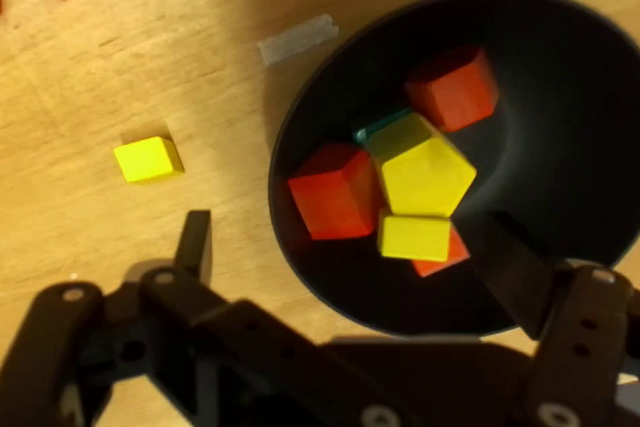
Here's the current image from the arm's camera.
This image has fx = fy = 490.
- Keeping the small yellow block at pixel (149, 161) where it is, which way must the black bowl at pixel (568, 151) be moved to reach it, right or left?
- left
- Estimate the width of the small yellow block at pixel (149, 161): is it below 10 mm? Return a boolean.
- false
